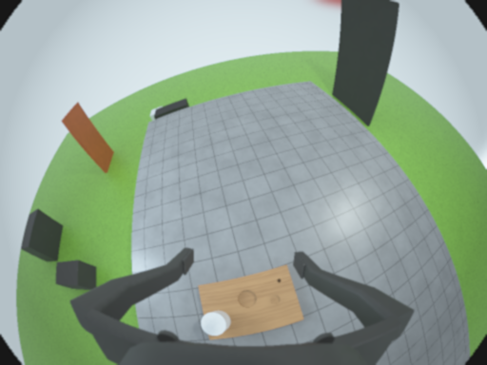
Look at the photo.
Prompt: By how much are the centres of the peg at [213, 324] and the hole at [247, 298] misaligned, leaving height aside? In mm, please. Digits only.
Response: 64

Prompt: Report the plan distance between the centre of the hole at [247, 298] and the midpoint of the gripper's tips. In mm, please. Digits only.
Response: 41

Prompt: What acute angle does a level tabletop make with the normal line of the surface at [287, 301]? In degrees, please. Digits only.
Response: 90

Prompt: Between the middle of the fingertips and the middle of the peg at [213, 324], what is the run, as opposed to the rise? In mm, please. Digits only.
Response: 103

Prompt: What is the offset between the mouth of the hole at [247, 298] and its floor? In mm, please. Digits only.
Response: 6

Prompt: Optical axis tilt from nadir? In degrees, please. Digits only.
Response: 36

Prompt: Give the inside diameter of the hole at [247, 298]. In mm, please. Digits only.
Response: 31

